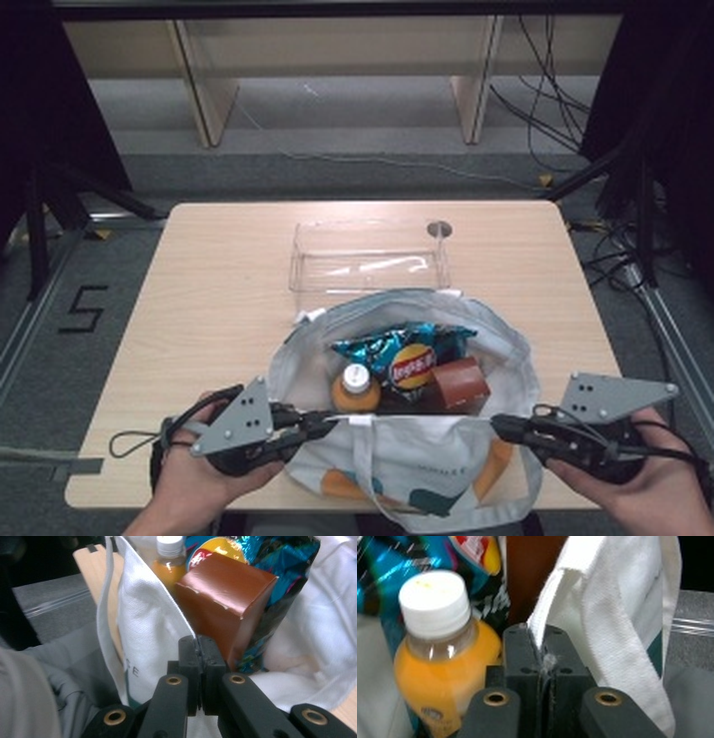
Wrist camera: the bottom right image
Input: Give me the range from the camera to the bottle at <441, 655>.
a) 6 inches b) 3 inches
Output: a
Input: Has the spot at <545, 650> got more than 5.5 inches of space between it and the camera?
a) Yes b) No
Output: b
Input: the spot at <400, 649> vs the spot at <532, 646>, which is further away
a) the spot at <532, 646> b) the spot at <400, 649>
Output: b
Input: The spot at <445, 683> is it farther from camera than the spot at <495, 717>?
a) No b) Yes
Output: b
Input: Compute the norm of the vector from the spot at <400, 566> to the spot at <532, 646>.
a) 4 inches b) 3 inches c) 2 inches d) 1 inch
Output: a
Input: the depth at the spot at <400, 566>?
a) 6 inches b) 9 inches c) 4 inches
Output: a
